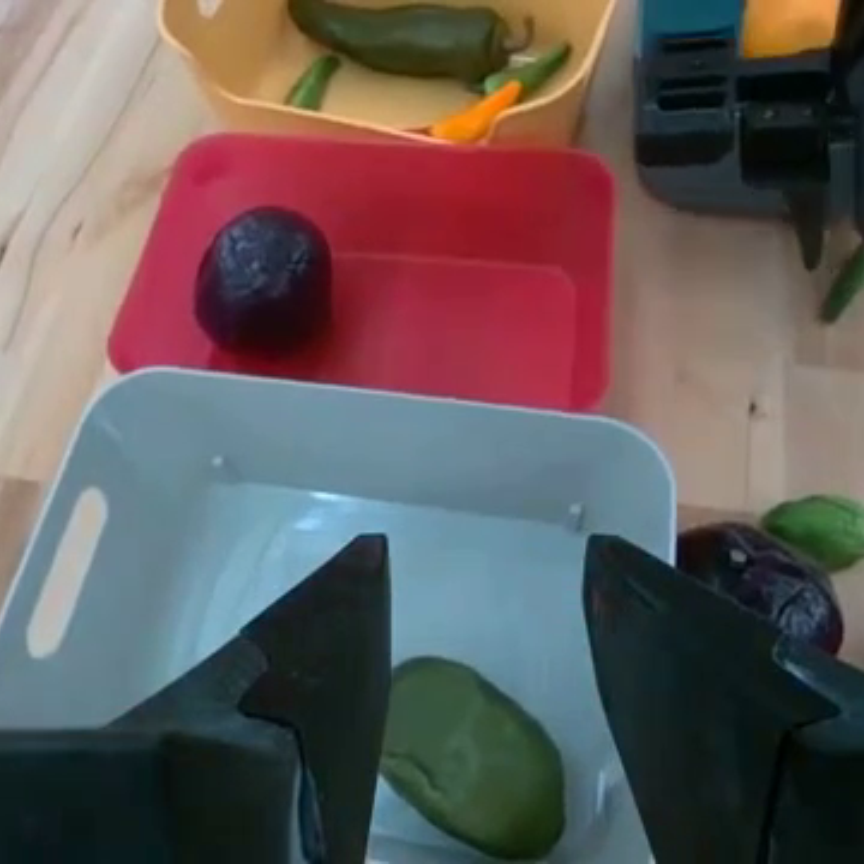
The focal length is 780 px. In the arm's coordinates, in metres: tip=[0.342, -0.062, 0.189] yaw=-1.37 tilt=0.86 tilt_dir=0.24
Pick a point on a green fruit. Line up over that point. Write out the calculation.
Green fruit: pixel (466, 757)
Going straight down, the gripper lands at: (470, 739)
Offset right in the image ≈ -0.001 m
Offset up in the image ≈ -0.005 m
Image right, in the arm's axes = (cos(yaw), sin(yaw)) = (cos(-1.37), sin(-1.37)) = (0.199, -0.980)
Image up, in the arm's axes = (-sin(yaw), cos(yaw)) = (0.980, 0.199)
Move = offset right × image right + offset up × image up = -0.001 × (0.199, -0.980) + (-0.005) × (0.980, 0.199) = (-0.005, 0.000) m
Goal = tip + move = (0.342, -0.062) + (-0.005, 0.000) = (0.337, -0.062) m
Length of the move = √((-0.005)² + 0.000²) = 0.005 m
Lined up before moving (within 0.02 m)? 0.005 < 0.02, so yes
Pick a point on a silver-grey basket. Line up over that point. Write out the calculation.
Silver-grey basket: pixel (193, 519)
Going straight down, the gripper lands at: (470, 739)
Offset right in the image ≈ -0.110 m
Offset up in the image ≈ 0.092 m
Image right, in the arm's axes = (cos(yaw), sin(yaw)) = (cos(-1.37), sin(-1.37)) = (0.199, -0.980)
Image up, in the arm's axes = (-sin(yaw), cos(yaw)) = (0.980, 0.199)
Move = offset right × image right + offset up × image up = -0.110 × (0.199, -0.980) + 0.092 × (0.980, 0.199) = (0.068, 0.126) m
Goal = tip + move = (0.342, -0.062) + (0.068, 0.126) = (0.410, 0.064) m
Length of the move = √(0.068² + 0.126²) = 0.143 m
Lined up before moving (within 0.02 m)? 0.143 ≥ 0.02, so no
